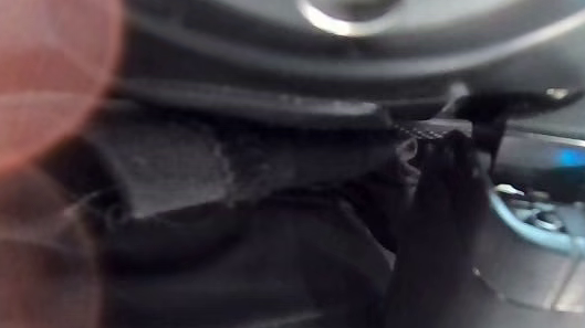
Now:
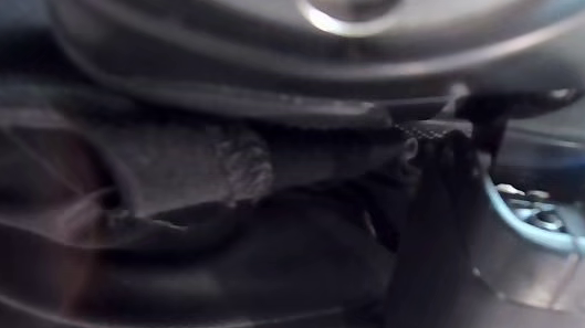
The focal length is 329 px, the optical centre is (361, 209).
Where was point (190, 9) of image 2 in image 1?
on the gripper
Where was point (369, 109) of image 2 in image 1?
on the gripper
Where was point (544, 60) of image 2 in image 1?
on the gripper
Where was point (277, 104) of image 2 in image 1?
on the gripper
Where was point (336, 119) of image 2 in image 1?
on the gripper
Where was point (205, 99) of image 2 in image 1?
on the gripper
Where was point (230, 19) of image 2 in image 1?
on the gripper
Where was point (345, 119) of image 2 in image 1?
on the gripper
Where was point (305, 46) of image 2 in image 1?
on the gripper
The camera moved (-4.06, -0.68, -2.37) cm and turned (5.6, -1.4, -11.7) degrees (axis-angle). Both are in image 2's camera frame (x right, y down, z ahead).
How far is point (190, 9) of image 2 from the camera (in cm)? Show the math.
Same point in image 1: it moves with the camera, so can't triangulate
Depth by eye: about 4.6 cm
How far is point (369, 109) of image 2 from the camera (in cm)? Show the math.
Same point in image 1: it moves with the camera, so can't triangulate
Depth by eye: about 6.2 cm
